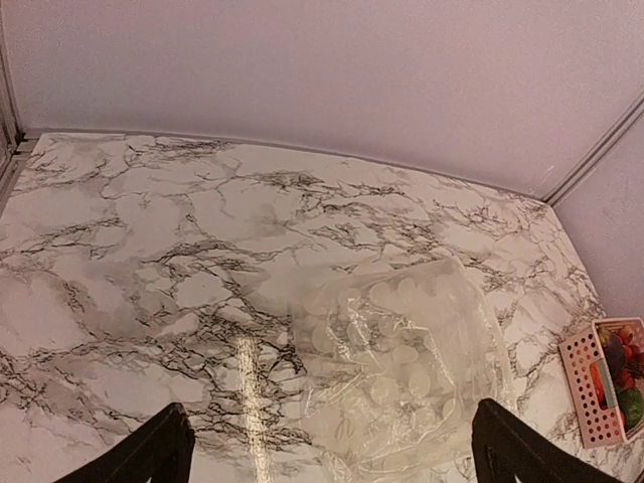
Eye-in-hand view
farther one between the surface at (211,141) and the surface at (282,362)	the surface at (211,141)
range to the surface at (249,209)	16 inches
the surface at (325,186) camera range	19 inches
camera depth of the surface at (518,327)	18 inches
the surface at (518,327) distance from the surface at (249,209)	17 inches
